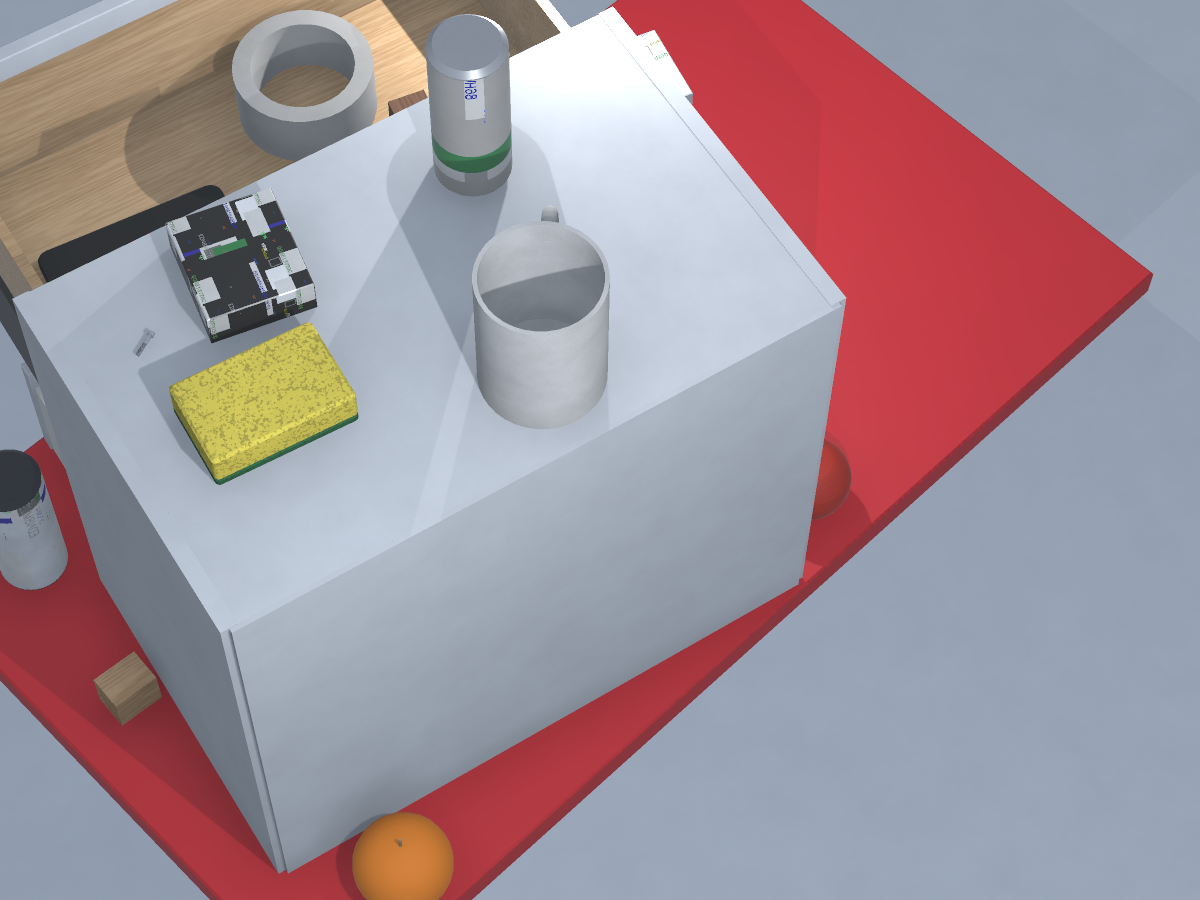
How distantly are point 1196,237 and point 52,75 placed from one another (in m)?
1.682

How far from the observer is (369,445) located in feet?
5.787

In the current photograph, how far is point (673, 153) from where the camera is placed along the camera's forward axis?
188.2cm

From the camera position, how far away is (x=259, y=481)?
175.0cm

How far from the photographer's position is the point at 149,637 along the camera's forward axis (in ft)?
6.720

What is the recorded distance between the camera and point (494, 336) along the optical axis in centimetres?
169.6

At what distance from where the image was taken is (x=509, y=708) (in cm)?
203.1

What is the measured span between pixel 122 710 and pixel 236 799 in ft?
0.372

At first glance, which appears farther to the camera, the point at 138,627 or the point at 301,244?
the point at 138,627

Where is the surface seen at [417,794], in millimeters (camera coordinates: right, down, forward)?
(-136, 256, 2059)

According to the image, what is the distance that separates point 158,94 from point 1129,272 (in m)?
0.821

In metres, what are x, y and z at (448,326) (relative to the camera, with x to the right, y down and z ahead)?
(-0.099, -0.081, 1.810)

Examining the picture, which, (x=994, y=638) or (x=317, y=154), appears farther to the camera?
(x=994, y=638)

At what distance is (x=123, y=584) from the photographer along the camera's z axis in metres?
2.034

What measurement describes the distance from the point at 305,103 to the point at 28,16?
4.757 feet

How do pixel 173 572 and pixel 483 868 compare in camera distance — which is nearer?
pixel 173 572

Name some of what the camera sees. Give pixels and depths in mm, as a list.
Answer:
- can (470, 104): 1770 mm
- box (241, 265): 1798 mm

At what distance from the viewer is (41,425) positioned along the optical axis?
218.0cm
